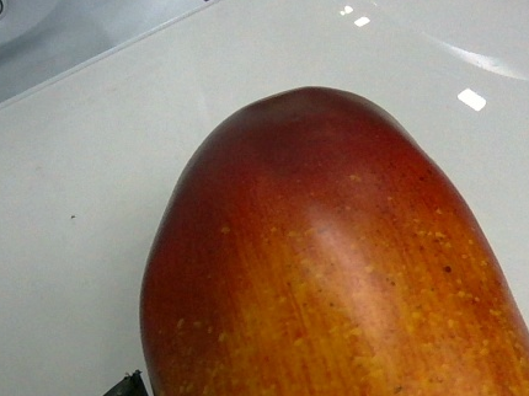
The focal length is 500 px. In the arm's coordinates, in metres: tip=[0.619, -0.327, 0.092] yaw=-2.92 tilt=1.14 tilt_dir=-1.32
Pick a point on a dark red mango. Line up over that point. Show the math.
Dark red mango: pixel (340, 344)
Where the gripper would land: (345, 381)
Offset right in the picture ≈ 0.000 m
Offset up in the picture ≈ -0.010 m (measured parallel to the ground, though from here the point appears above the landing spot)
Picture right, in the arm's axes = (cos(yaw), sin(yaw)) = (cos(-2.92), sin(-2.92)) = (-0.976, -0.220)
Picture up, in the arm's axes = (-sin(yaw), cos(yaw)) = (0.220, -0.976)
Move = offset right * picture right + offset up * picture up = 0.000 * (-0.976, -0.220) + (-0.010) * (0.220, -0.976) = (-0.002, 0.010) m
New position = tip + move = (0.619, -0.327) + (-0.002, 0.010) = (0.617, -0.317) m
Length of the move = sqrt((-0.002)^2 + 0.010^2) = 0.010 m
Lined up before the move (within 0.02 m)? 0.010 < 0.02, so yes
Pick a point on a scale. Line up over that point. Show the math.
Scale: pixel (21, 208)
Where the gripper would land: (345, 381)
Offset right in the picture ≈ -0.097 m
Offset up in the picture ≈ 0.068 m
Picture right, in the arm's axes = (cos(yaw), sin(yaw)) = (cos(-2.92), sin(-2.92)) = (-0.976, -0.220)
Picture up, in the arm's axes = (-sin(yaw), cos(yaw)) = (0.220, -0.976)
Move = offset right * picture right + offset up * picture up = -0.097 * (-0.976, -0.220) + 0.068 * (0.220, -0.976) = (0.110, -0.045) m
New position = tip + move = (0.619, -0.327) + (0.110, -0.045) = (0.729, -0.372) m
Length of the move = sqrt(0.110^2 + (-0.045)^2) = 0.119 m
Lined up before the move (within 0.02 m)? 0.119 >= 0.02, so no
